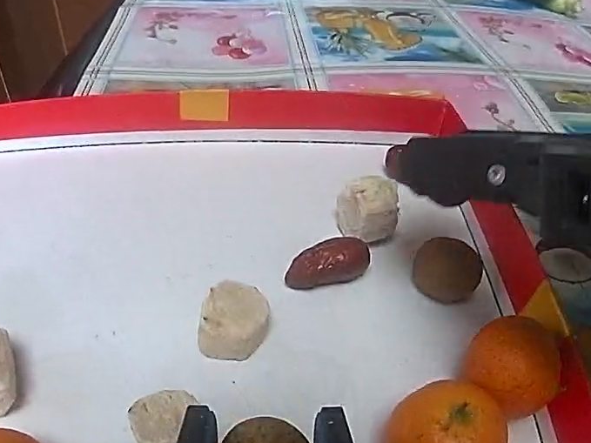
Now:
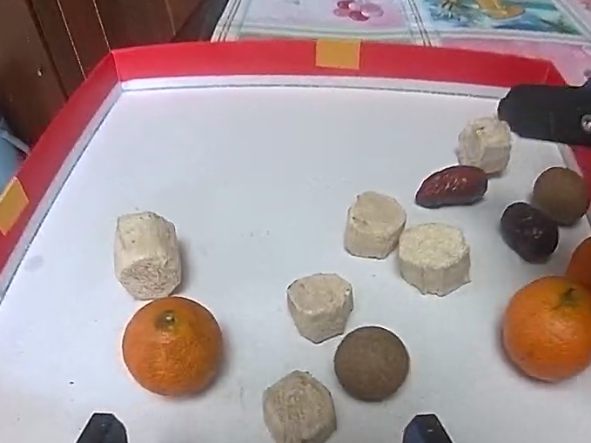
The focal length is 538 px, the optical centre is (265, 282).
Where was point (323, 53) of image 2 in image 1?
[188, 106]
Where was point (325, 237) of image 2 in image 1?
[180, 335]
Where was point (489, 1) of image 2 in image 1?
[383, 30]
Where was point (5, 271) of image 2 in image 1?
out of view
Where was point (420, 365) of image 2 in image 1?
out of view
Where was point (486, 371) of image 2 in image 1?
out of view
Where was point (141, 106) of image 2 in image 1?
out of view
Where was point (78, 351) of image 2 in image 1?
out of view
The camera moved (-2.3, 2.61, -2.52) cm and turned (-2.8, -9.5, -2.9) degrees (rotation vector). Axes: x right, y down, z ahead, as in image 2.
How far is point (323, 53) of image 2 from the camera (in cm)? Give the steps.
Match in image 1: (188, 106)
Lens distortion: too large to triangulate
Depth by eye ≈ 27.4 cm
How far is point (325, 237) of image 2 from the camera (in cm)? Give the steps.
Match in image 1: (180, 335)
Lens distortion: small
With the camera's turn undone = (180, 335) rotated by (2.8, 9.5, 2.9) degrees = (268, 306)
Disparity in y = 306 − 237 = 69 px
Pixels from centre = 306 − 282 = 24 px
Depth = (focal length × move down − pixels from centre × move ahead) / disparity = (538 × 2.61 − 24 × (-2.52)) / 69 = (1404.18 − (-60.48)) / 69 = 1464.66 / 69 = 21.2 cm
